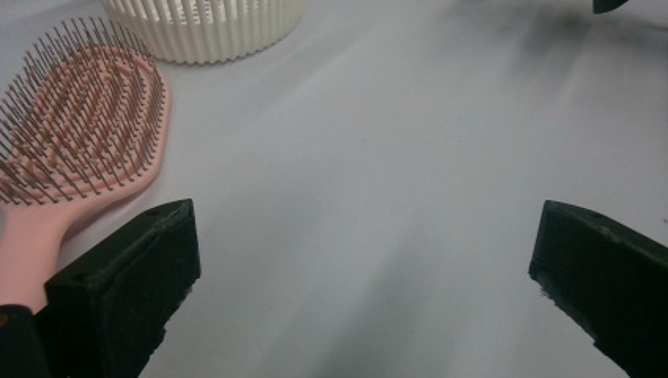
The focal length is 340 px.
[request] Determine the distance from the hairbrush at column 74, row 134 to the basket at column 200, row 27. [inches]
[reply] 3.7 in
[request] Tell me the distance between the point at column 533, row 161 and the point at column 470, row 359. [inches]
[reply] 5.2 in
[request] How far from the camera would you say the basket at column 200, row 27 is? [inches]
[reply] 8.2 in
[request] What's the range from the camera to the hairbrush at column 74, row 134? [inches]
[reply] 6.7 in
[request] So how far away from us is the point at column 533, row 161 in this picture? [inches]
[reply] 8.3 in
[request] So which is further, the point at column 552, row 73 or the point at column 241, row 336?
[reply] the point at column 552, row 73
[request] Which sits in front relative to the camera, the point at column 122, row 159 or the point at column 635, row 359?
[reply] the point at column 635, row 359
